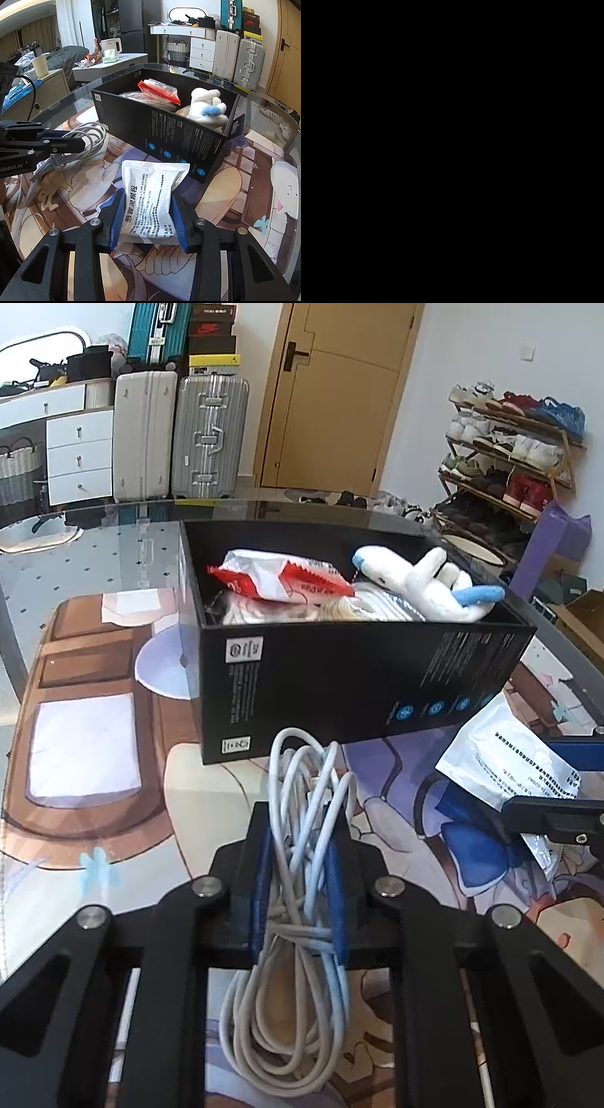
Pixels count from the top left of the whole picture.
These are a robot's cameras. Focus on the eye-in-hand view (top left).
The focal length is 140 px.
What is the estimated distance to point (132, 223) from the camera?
0.11 meters

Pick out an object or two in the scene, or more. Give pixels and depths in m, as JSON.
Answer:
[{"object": "white pouch", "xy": [152, 197], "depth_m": 0.116}, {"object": "kettle", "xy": [113, 47], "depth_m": 1.048}]

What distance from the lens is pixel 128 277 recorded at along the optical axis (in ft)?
0.29

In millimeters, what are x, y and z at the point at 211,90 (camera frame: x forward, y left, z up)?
(144, -71, 70)

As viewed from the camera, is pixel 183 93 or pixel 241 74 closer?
pixel 183 93

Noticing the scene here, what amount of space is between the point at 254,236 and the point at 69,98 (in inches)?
19.74

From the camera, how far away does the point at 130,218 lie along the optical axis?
111 mm

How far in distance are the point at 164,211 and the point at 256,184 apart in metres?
0.14

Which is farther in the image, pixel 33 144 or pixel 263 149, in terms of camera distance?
pixel 263 149

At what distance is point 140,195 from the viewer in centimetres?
12.1

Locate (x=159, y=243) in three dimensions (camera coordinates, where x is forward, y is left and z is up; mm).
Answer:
(98, -7, -75)

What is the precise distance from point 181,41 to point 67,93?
1863mm

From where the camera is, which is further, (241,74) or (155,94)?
(241,74)

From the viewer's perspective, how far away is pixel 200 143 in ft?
0.40

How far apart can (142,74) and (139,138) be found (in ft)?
0.46

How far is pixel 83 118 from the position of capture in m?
0.26

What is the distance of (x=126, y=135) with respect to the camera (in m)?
0.19

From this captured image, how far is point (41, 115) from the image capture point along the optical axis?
30.2 cm
